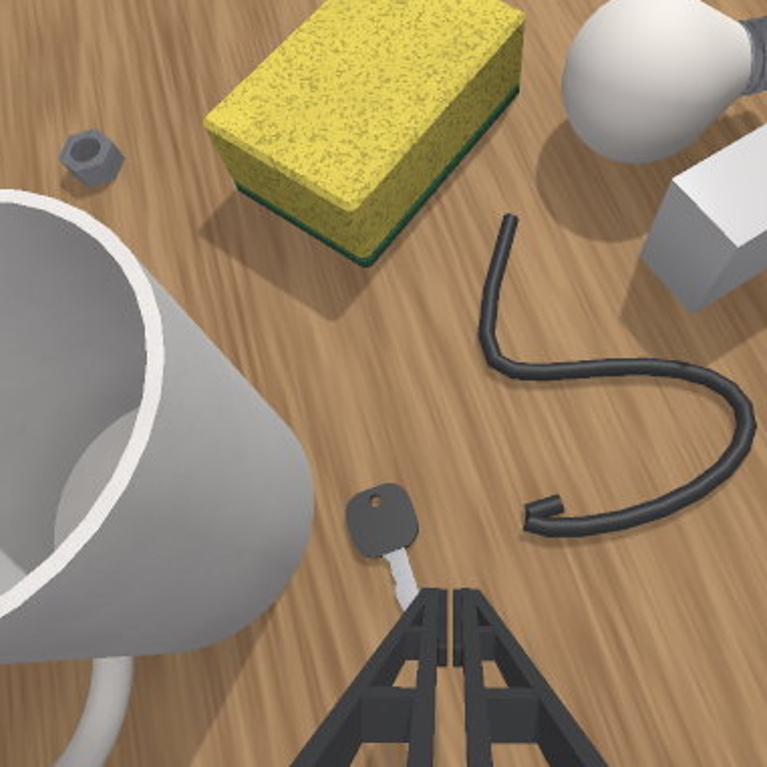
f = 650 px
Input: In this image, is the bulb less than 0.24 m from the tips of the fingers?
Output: Yes
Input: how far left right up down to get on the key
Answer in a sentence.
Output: Slide 0.020 m left and 0.003 m up.
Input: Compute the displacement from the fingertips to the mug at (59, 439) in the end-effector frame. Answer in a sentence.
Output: Travel 0.124 m left, 0.032 m up and 0.046 m forward.
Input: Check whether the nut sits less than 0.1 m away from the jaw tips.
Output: No
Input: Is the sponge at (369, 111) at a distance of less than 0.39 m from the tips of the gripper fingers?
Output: Yes
